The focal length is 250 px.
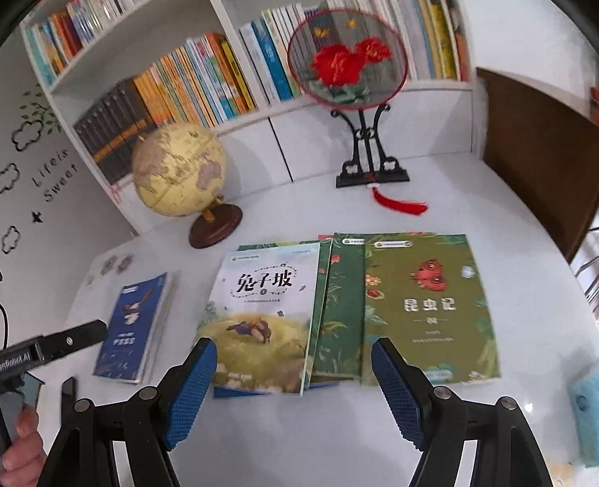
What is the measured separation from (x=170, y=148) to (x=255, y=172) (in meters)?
0.25

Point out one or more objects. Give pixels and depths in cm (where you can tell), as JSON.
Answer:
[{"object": "full bookshelf", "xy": [208, 81], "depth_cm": 45.2}, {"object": "green insect book", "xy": [428, 305], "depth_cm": 27.1}, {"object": "pale blue packet", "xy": [595, 415]}, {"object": "blue book", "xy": [134, 325], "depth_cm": 37.9}, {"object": "rabbit book", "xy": [265, 313], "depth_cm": 31.8}]

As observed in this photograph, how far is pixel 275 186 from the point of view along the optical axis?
0.60 meters

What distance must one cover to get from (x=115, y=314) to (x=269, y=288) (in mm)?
373

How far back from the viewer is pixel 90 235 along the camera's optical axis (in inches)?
54.88

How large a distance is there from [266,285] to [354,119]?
345 mm

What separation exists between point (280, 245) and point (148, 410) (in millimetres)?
354

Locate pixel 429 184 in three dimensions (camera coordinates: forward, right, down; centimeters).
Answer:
(45.5, 26.4, -12.6)

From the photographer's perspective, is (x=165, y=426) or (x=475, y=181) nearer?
(x=165, y=426)

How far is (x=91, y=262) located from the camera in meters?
1.37

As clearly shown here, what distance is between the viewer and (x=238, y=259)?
0.41m

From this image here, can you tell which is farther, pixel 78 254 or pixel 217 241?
pixel 78 254

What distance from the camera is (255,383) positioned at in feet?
0.82

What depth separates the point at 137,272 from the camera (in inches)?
21.18

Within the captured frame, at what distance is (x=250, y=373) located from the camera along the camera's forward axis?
0.26m

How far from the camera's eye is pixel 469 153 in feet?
1.67

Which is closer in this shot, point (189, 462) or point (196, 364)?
point (196, 364)

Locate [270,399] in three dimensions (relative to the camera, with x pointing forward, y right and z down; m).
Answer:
(0.252, -0.033, 0.181)
